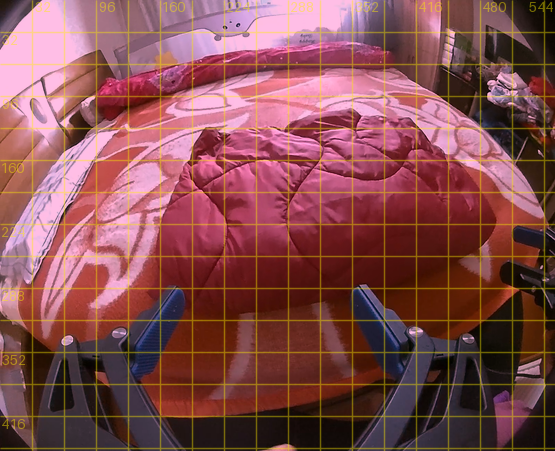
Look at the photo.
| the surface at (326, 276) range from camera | 187 millimeters |
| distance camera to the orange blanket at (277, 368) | 223 millimeters |
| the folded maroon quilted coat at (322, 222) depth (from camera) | 194 millimeters |
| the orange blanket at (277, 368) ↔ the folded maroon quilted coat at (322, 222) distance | 185 millimeters |
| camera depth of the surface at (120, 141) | 633 millimeters |
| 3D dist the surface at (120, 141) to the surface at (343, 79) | 962 millimeters |
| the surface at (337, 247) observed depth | 186 millimeters |
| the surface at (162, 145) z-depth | 549 millimeters |
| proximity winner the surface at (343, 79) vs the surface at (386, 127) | the surface at (386, 127) |
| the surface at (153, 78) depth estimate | 836 millimeters |
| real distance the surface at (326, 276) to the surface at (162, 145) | 588 millimeters |
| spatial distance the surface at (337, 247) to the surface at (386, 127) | 261 millimeters |
